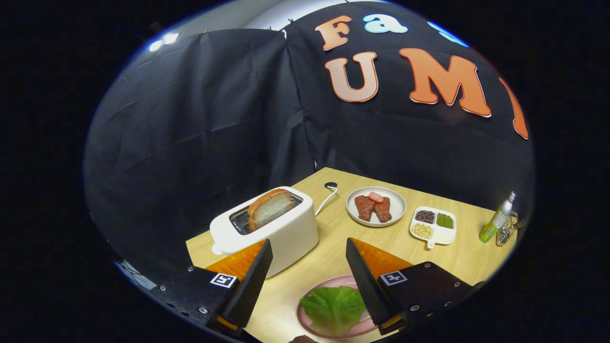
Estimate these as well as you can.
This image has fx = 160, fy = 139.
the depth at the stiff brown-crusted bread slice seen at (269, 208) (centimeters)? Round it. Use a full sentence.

The camera's distance to the stiff brown-crusted bread slice seen at (269, 208) comes out to 25 centimetres.

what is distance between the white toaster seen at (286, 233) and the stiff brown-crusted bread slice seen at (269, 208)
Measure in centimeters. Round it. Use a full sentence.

Going straight from the white toaster seen at (286, 233) to the stiff brown-crusted bread slice seen at (269, 208) covers 6 centimetres.

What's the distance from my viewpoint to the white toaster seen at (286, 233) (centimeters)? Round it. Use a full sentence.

Relative to the camera, the white toaster seen at (286, 233) sits at a depth of 26 centimetres.

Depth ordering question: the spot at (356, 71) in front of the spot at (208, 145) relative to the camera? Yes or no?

Yes

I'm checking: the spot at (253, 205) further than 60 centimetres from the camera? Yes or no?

No

